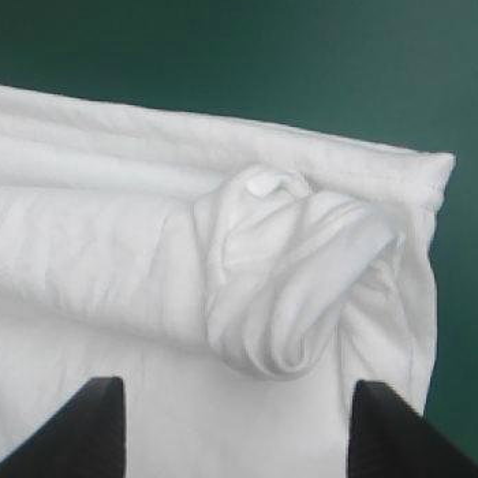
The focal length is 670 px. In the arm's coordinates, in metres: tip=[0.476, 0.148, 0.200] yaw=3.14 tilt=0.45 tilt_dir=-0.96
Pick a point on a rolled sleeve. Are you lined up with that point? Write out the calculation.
Rolled sleeve: at (294, 288)
Going straight down, the gripper lands at: (287, 377)
Error right in the picture ≈ 0.001 m
Error up in the picture ≈ 0.022 m
Picture right, in the arm's axes = (cos(yaw), sin(yaw)) = (cos(3.14), sin(3.14)) = (-1.000, 0.002)
Picture up, in the arm's axes = (-sin(yaw), cos(yaw)) = (-0.002, -1.000)
Move = error right · picture right + error up · picture up = 0.001 · (-1.000, 0.002) + 0.022 · (-0.002, -1.000) = (-0.001, -0.022) m
Goal = tip + move = (0.476, 0.148) + (-0.001, -0.022) = (0.475, 0.126) m
Distance to move = √((-0.001)² + (-0.022)²) = 0.022 m
Lined up (within 0.02 m)? 0.022 ≥ 0.02, so no
